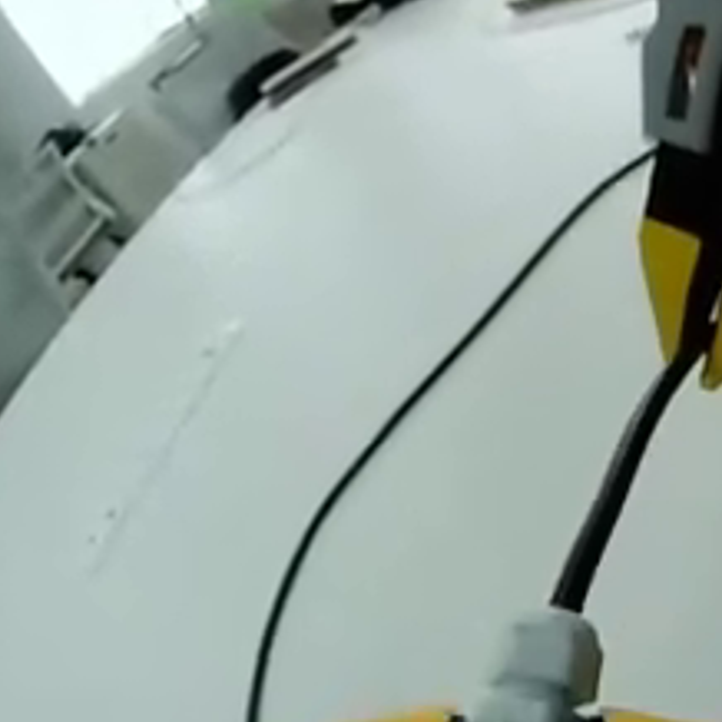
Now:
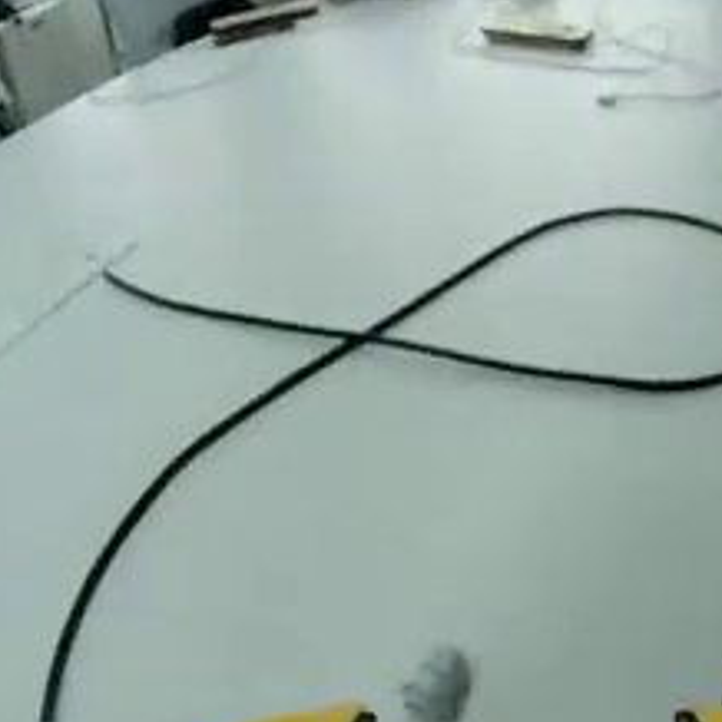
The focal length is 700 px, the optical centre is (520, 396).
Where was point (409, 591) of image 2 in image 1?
[538, 573]
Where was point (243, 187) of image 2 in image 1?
[331, 235]
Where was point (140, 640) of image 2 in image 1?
[322, 673]
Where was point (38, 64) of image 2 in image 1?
[124, 173]
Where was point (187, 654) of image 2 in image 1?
[361, 675]
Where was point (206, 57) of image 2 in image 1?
[268, 121]
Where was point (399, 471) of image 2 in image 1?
[514, 464]
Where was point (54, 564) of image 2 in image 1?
[243, 627]
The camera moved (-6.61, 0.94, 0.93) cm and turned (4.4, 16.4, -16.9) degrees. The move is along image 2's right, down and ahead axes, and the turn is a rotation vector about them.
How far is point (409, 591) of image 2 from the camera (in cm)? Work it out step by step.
Match in image 1: (538, 573)
Lens distortion: small
Without the rotation = (538, 573) rotated by (-4.4, -16.4, 16.9) degrees = (269, 607)
Shift in x = 269 - 409 = -140 px
Pixels from centre = 269 - 520 = -251 px
Depth = (focal length * move right - pixels from centre * move ahead) / shift = (700 * (-6.61) - (-251) * 0.93) / (-140) = (-4627 - (-233.43)) / (-140) = -4393.57 / (-140) = 31.4 cm
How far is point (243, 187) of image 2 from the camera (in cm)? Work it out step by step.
Match in image 1: (331, 235)
Lens distortion: too large to triangulate
Estimated depth: about 63.5 cm
